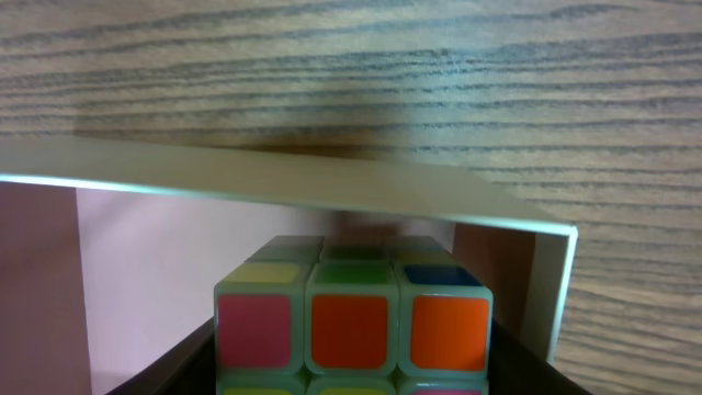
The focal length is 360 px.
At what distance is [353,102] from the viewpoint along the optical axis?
0.517 feet

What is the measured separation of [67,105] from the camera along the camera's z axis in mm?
168

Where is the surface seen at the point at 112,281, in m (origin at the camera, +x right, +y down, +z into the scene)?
(-0.121, 0.044, 0.181)

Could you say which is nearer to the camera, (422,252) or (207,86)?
(422,252)

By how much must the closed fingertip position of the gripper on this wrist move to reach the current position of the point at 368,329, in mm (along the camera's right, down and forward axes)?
(4, -9, -26)

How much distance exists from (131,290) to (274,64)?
135mm

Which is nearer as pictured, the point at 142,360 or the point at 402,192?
the point at 402,192

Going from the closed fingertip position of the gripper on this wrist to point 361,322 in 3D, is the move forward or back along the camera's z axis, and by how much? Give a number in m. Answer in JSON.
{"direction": "back", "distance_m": 0.026}

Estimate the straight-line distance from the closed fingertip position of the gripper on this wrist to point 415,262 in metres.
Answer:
0.027

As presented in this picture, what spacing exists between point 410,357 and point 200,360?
40mm

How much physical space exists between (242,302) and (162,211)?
0.410ft

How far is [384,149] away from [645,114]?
0.365ft

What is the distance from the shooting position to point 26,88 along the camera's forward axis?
0.167 meters

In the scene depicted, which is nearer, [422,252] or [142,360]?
[422,252]

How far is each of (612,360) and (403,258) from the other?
0.155m

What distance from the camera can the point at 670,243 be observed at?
15.9cm

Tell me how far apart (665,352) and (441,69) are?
172 mm

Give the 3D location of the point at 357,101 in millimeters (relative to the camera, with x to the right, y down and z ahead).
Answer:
(4, -42, 157)

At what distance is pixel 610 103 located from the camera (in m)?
0.150

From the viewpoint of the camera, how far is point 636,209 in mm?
157

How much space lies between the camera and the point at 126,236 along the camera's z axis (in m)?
0.176

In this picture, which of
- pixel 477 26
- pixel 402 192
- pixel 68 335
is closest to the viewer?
pixel 402 192

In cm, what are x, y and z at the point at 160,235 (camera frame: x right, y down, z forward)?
(-9.2, 1.9, 17.5)

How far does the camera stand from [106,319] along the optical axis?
185mm

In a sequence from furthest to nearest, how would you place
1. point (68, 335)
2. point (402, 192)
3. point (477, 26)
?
point (68, 335)
point (477, 26)
point (402, 192)

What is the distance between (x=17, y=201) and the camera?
0.458 ft

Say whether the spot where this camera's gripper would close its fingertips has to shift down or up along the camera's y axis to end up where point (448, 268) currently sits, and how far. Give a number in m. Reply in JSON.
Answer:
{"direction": "up", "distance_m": 0.018}
